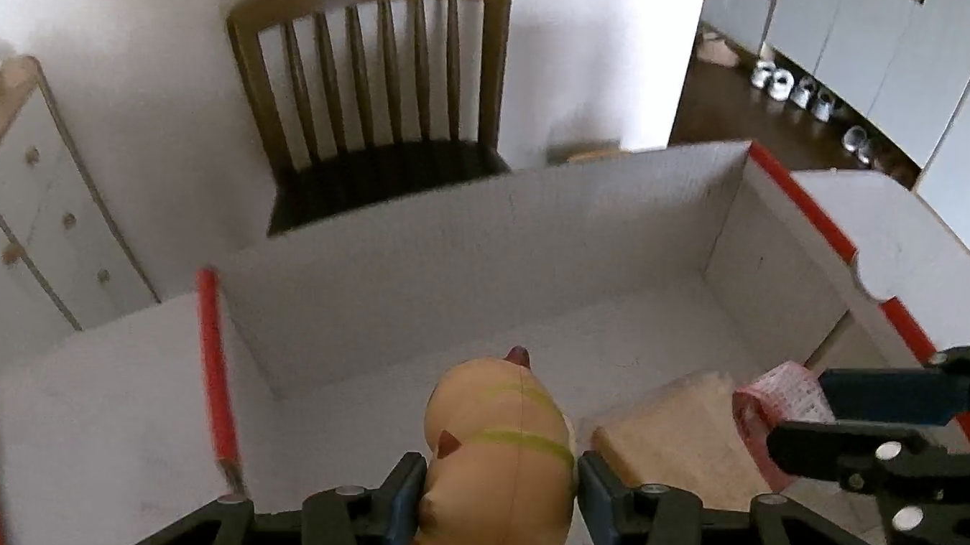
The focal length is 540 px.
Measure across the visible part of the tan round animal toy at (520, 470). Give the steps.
True size ≈ 3.8 cm
Endpoints: (431, 461), (573, 476)
Size in the image = √((573 − 431)² + (476 − 461)²) = 143 px
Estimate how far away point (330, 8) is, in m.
0.711
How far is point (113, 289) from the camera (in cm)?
79.6
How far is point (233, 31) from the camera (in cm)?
65.1
